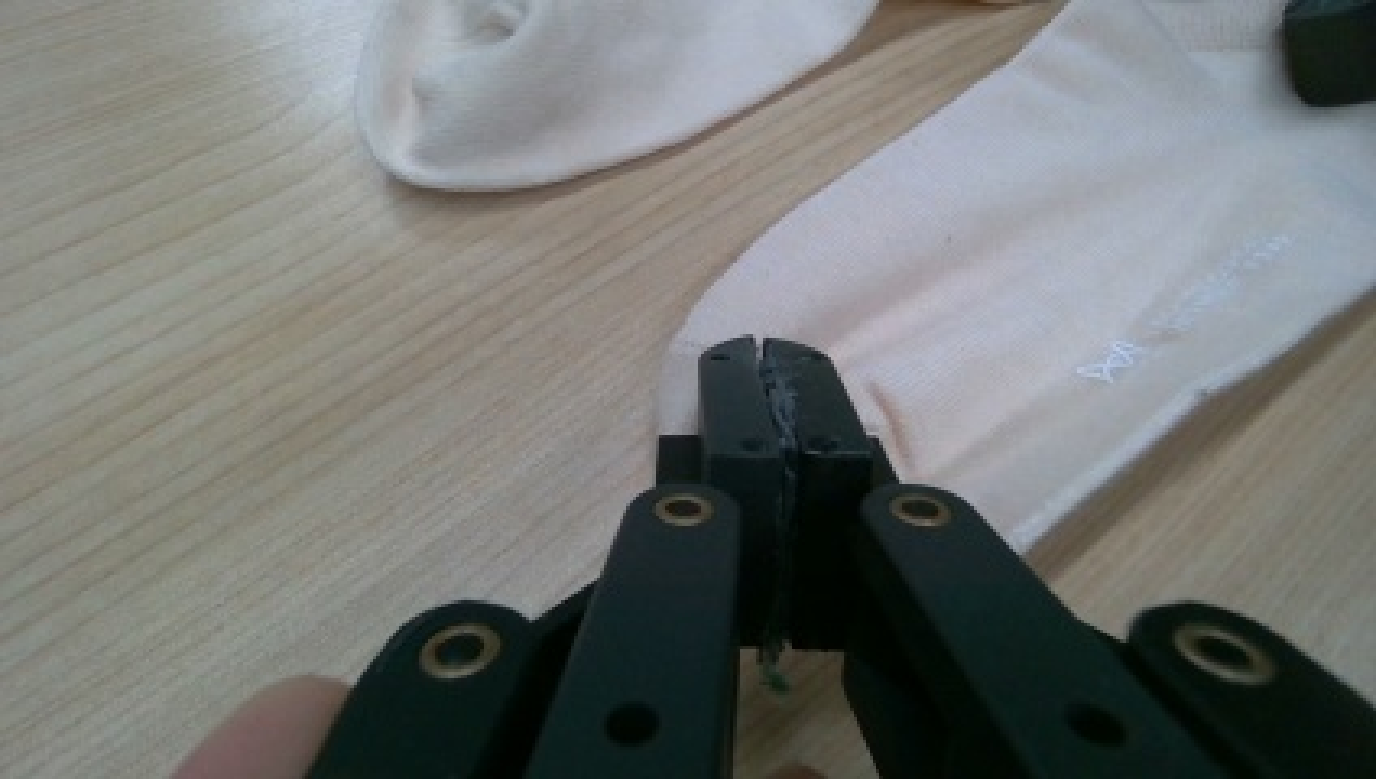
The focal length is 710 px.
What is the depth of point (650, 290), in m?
0.127
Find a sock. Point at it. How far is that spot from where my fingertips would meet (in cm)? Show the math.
Where the fingertips would meet: pixel (748, 436), depth ~ 11.4 cm
Sock: pixel (1072, 258), depth ~ 11.9 cm
Forward = object depth - fingertip depth = 11.9 - 11.4 = 0.5 cm
Right of the fingertips ~ 5.6 cm
Down from the fingertips ~ -3.0 cm
Straight-line distance = sqrt(forward**2 + right**2 + down**2) = sqrt(0.5**2 + 5.6**2 + (-3.0)**2) = 6.4 cm
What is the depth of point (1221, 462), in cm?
11.5
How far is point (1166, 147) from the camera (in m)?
0.135
